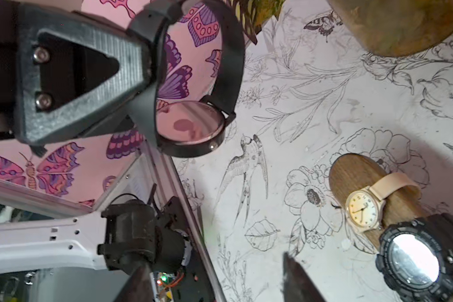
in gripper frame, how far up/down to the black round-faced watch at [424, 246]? Move 0.09m down.
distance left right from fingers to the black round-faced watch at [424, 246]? Roughly 0.15m right.
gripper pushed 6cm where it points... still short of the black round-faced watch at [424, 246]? yes
